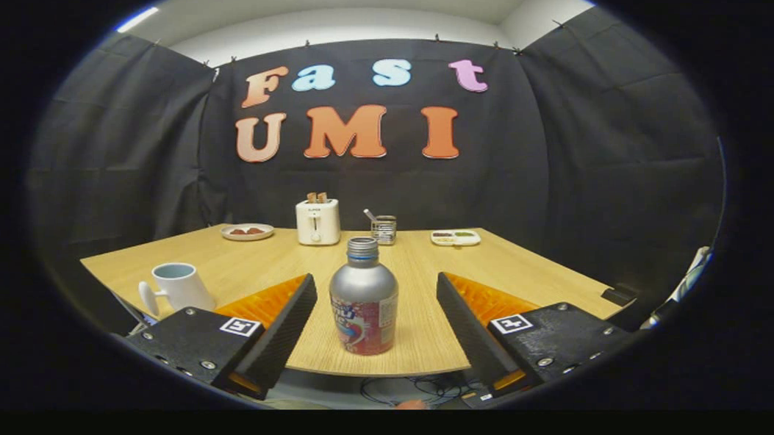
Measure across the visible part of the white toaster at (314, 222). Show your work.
Real size ≈ 14.2 cm
Edge pixels: (296, 224), (339, 221)
Size in pixels = √((339 − 296)² + (224 − 221)²) = 43 px
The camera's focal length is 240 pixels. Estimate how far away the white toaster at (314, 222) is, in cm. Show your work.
Depth = focal length × real size ÷ size in pixels = 240 × 14.2 ÷ 43 = 79.3 cm
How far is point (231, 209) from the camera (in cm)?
106.8
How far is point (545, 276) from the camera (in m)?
0.358
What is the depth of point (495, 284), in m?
0.380
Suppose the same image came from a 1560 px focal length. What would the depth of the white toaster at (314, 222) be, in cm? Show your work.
Depth = focal length × real size ÷ size in pixels = 1560 × 14.2 ÷ 43 = 515.2 cm
